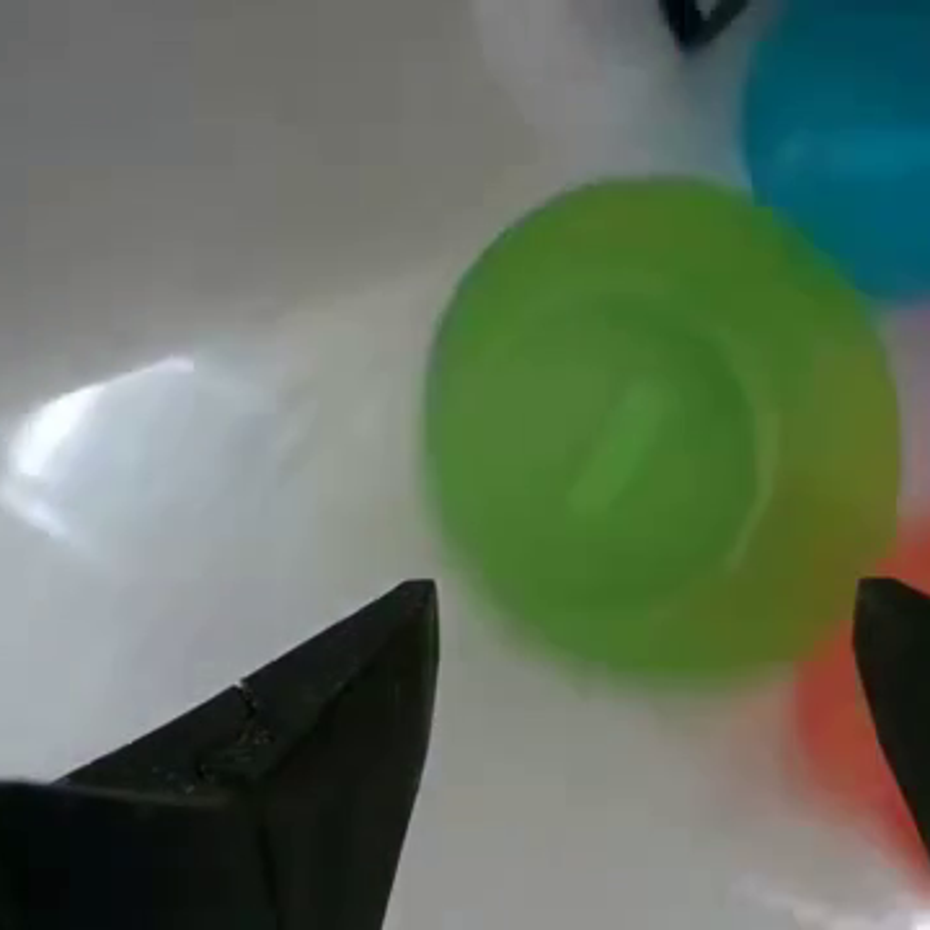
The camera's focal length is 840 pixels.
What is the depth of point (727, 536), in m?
0.25
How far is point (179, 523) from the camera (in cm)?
19.9
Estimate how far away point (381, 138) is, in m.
0.22
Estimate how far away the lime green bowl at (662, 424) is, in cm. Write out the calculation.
True size ≈ 14.5 cm
Edge pixels: (661, 179), (661, 680)
Size in the image = 680 - 179 = 501 px
Depth = focal length × true size / size in the image = 840 × 14.5 / 501 = 24.3 cm
